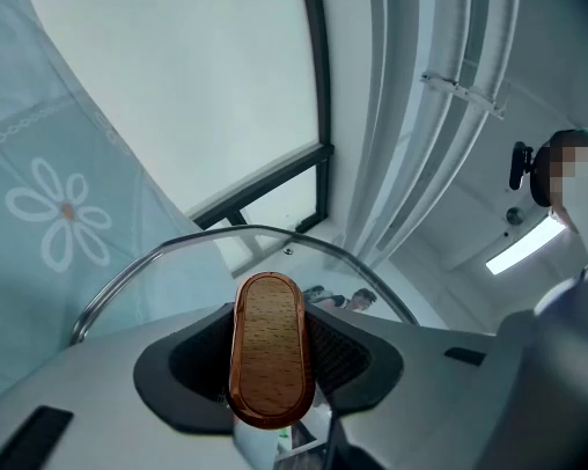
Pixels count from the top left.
point (x=311, y=234) depth - 197.7 centimetres
distant one of point (x=344, y=180), point (x=396, y=142) - Point (x=344, y=180)
farther from camera (point (x=118, y=224) vs point (x=309, y=357)) - Point (x=118, y=224)
depth at point (x=232, y=207) - 106.5 centimetres
point (x=255, y=170) z distance from camera - 109.5 centimetres
distance point (x=309, y=357) to point (x=396, y=142) - 134.6 centimetres
point (x=255, y=170)–point (x=232, y=207) distance - 29.6 centimetres
